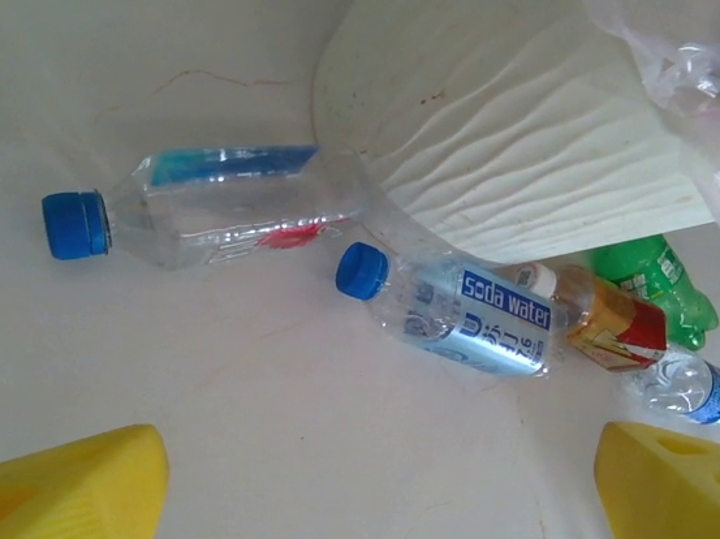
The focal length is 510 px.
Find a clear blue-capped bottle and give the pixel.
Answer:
[215, 202]

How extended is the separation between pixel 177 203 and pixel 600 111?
0.609 feet

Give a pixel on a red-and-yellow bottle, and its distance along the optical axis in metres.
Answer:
[613,326], 0.372 metres

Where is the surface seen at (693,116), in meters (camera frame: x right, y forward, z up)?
(0.103, 0.154, 0.047)

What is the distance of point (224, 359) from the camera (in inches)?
11.12

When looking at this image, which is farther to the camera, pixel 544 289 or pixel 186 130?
pixel 544 289

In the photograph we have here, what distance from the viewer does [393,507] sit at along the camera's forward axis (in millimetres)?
313

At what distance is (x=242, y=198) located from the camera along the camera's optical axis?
26.4cm

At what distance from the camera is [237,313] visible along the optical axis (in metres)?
0.291

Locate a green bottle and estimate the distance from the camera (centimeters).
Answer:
(652, 280), 41.7 centimeters

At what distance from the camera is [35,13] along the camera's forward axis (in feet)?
0.896

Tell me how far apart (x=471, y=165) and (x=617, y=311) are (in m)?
0.204

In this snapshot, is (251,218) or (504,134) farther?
(251,218)

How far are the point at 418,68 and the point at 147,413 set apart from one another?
0.215 m

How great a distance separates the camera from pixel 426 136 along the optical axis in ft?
0.829

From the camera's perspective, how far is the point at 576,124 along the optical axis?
7.66 inches

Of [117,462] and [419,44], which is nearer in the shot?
[117,462]

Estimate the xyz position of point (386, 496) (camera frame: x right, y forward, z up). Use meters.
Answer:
(0.016, 0.312, -0.138)

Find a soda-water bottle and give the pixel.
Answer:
(469, 320)

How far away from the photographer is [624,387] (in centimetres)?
44.5

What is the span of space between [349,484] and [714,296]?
0.488 m
